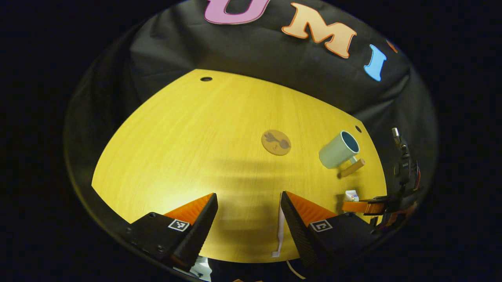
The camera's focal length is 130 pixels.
Can I get the width of the coaster at column 276, row 142? Answer in a sentence.
Answer:
It's about 3.3in across.
What's the camera's distance to the coaster at column 276, row 142? Tell me briefly.
Answer:
12.4in from the camera.
